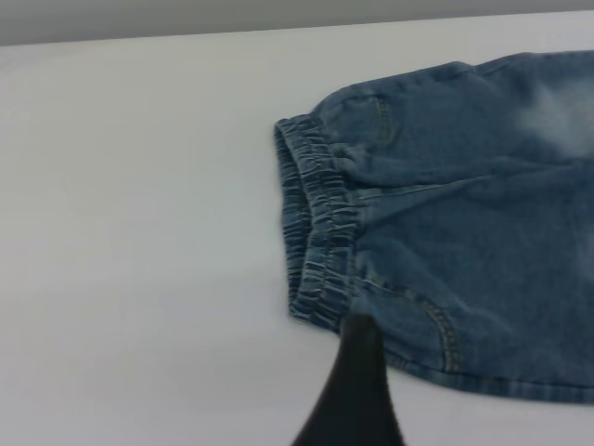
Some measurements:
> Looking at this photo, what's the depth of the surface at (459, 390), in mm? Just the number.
433
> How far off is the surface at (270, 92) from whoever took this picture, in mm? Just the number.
641
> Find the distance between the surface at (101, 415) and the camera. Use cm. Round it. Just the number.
42
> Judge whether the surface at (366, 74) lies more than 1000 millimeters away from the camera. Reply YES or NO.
NO.
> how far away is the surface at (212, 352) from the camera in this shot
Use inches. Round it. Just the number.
18
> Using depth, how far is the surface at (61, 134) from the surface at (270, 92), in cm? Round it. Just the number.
23
